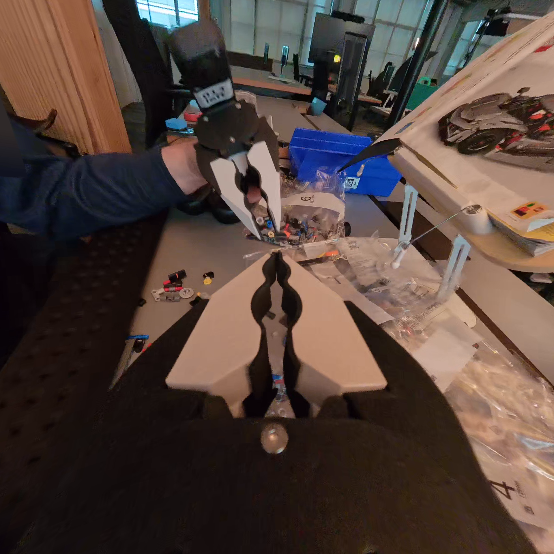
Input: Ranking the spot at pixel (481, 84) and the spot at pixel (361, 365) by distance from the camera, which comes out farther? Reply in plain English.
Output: Of the spot at pixel (481, 84) and the spot at pixel (361, 365), the one sitting further away is the spot at pixel (481, 84).
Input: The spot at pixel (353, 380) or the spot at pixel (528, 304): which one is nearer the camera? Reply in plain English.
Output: When the spot at pixel (353, 380) and the spot at pixel (528, 304) are compared by distance to the camera, the closer is the spot at pixel (353, 380).
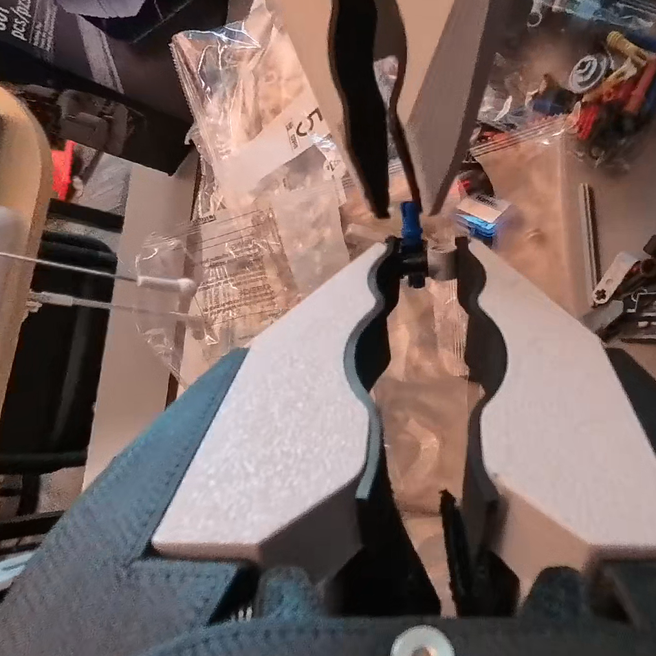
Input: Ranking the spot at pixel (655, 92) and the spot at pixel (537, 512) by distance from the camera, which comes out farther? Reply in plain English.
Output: Of the spot at pixel (655, 92) and the spot at pixel (537, 512), the one sitting further away is the spot at pixel (655, 92).
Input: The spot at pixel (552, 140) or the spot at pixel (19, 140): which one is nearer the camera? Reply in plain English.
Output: When the spot at pixel (552, 140) and the spot at pixel (19, 140) are compared by distance to the camera, the closer is the spot at pixel (552, 140).
